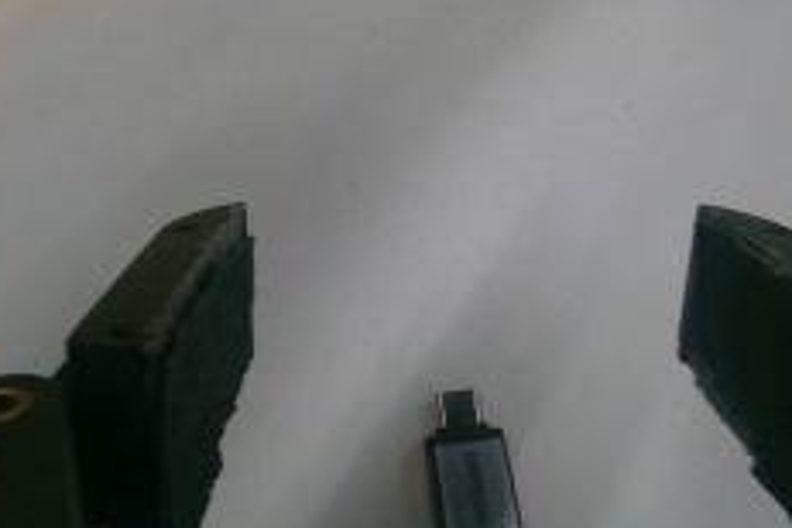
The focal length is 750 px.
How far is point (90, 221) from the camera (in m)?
0.157
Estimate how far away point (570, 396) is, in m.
0.150
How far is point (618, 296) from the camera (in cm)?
16.3
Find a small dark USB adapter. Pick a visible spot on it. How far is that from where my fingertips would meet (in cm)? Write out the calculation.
Where the fingertips would meet: at (468, 259), depth ≈ 11.4 cm
Small dark USB adapter: at (471, 481), depth ≈ 13.3 cm
Forward = object depth − fingertip depth = 13.3 − 11.4 = 1.9 cm
Right of the fingertips ≈ 0.2 cm
Down from the fingertips ≈ 4.1 cm
Total distance = √(forward² + right² + down²) = √(1.9² + 0.2² + 4.1²) = 4.5 cm
